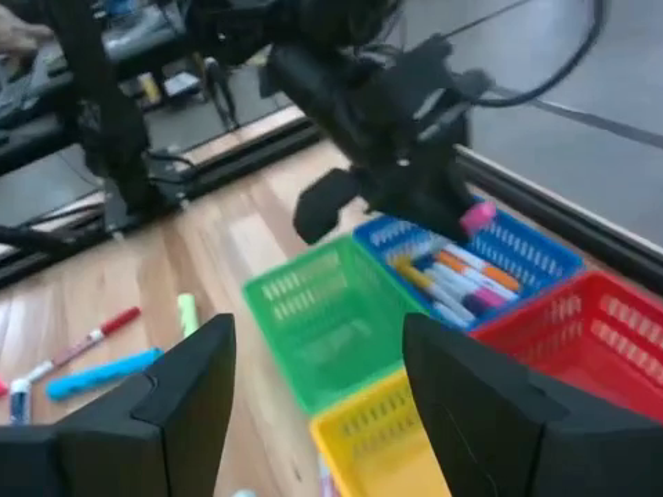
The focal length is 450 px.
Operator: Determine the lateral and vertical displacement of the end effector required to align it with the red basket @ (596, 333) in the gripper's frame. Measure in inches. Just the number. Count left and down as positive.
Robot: (-8.7, 4.4)
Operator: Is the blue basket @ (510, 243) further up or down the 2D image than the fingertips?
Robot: Up
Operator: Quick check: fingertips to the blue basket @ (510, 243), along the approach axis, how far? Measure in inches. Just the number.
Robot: 10.2
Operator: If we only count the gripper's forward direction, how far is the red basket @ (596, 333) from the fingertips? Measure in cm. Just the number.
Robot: 18.5
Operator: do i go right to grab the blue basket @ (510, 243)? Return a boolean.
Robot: True
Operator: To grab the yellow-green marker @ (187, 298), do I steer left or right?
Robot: left
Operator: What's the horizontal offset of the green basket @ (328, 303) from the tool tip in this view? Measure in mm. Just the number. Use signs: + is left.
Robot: -38
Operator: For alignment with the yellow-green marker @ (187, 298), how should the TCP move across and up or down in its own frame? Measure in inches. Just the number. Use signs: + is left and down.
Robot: (4.2, 6.3)
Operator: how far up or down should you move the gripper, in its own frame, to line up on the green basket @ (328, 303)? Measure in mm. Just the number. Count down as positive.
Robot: 143
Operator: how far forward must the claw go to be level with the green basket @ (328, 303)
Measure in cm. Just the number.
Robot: 29.3
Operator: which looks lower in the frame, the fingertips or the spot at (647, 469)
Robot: The spot at (647, 469)
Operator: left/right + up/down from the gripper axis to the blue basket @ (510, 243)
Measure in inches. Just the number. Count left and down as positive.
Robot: (-7.3, 2.8)
